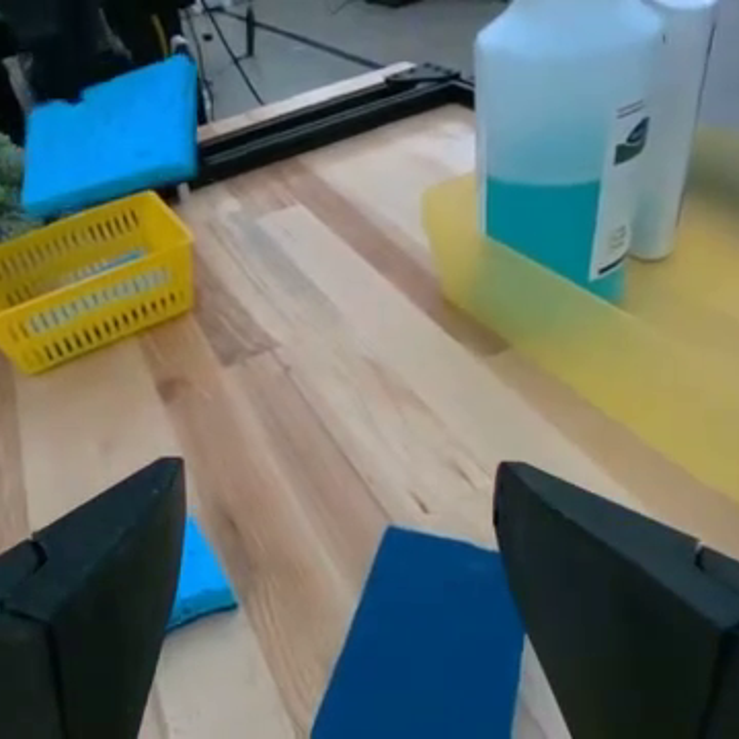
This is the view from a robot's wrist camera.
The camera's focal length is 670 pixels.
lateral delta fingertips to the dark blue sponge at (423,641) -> 4 cm to the right.
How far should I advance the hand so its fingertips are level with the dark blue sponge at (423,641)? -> Roughly 10 cm.
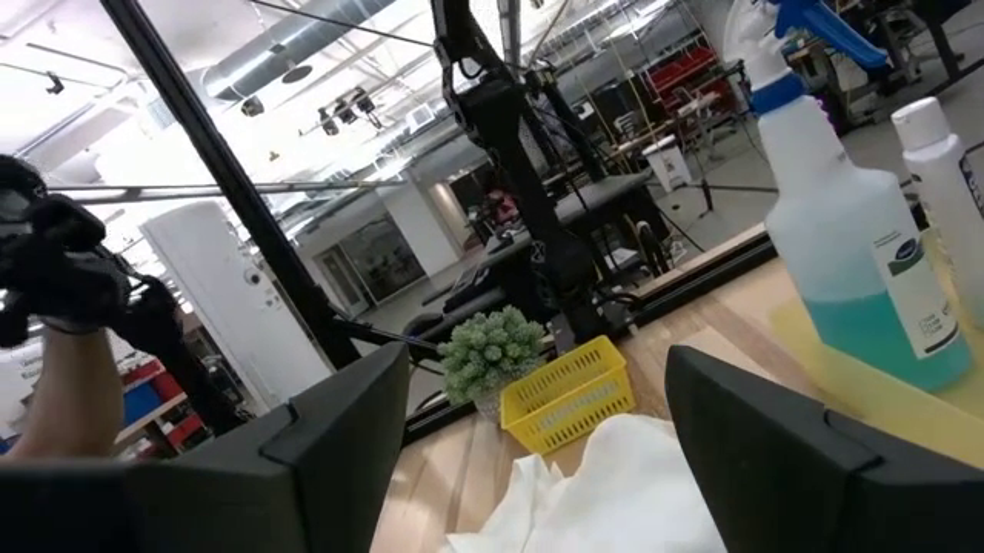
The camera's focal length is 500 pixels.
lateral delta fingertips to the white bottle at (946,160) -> 31 cm to the right.
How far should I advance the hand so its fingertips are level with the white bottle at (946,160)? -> Roughly 26 cm.
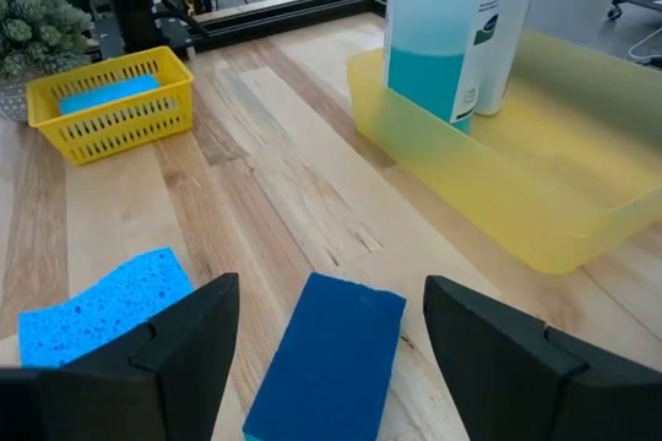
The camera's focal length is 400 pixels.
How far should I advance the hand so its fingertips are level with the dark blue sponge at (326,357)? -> Roughly 8 cm.
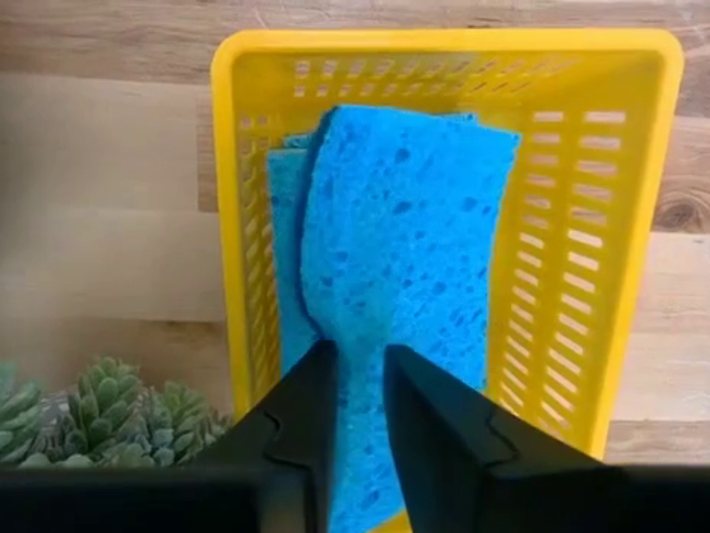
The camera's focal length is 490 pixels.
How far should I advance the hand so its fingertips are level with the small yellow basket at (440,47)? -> Roughly 3 cm.
